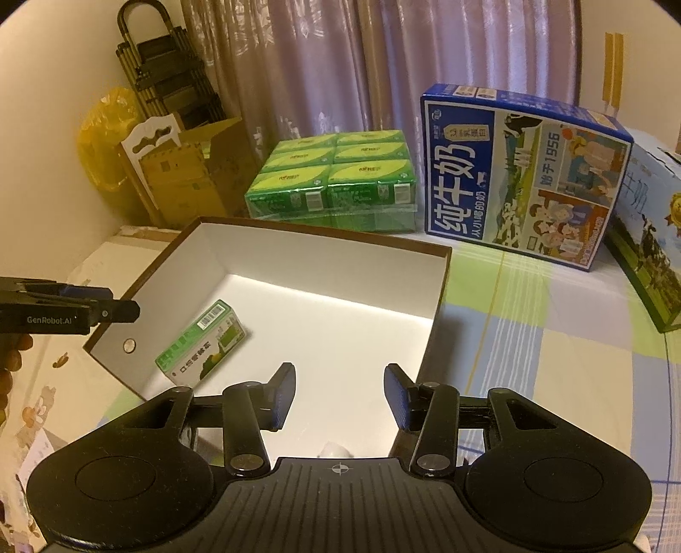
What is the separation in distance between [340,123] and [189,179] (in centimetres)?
80.1

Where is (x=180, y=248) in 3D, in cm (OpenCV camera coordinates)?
(-22.2, -6.3, 39.6)

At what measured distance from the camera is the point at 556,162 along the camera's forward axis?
0.309 m

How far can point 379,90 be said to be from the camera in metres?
1.137

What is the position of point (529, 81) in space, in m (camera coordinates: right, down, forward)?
(0.731, -0.826, 0.872)

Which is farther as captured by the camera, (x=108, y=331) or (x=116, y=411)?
(x=116, y=411)

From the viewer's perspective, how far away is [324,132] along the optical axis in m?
1.483

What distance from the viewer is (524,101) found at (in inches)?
11.63

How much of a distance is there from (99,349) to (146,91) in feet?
5.102

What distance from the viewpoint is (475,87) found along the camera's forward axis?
34.9 centimetres

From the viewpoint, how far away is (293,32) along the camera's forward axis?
3.608 ft

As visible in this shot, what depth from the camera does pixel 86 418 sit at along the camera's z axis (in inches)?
13.59

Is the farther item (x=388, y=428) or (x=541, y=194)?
(x=541, y=194)

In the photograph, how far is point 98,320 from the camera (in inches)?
7.39

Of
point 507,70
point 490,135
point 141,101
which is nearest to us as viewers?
point 490,135

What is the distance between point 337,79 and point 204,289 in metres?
1.275

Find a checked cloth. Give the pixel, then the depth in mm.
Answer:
(532, 340), 338 mm

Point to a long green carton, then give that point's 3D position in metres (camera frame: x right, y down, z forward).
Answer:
[200,344], at (-0.166, 0.060, 0.347)

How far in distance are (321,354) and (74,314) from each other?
10.76 inches
